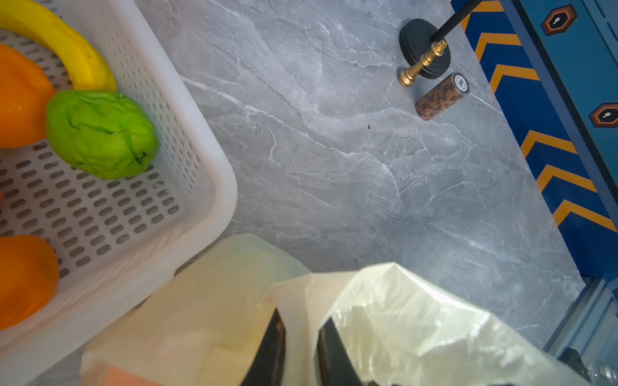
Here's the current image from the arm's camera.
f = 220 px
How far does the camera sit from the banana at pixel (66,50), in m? Roughly 0.192 m.
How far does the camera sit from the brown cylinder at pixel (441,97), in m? Roughly 0.347 m.
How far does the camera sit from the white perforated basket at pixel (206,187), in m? Roughly 0.163 m.
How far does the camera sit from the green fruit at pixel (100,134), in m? Roughly 0.160 m.
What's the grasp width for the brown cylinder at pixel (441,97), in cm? Roughly 3.7 cm.
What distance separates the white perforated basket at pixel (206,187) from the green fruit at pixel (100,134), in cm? Roughly 8.6 cm.
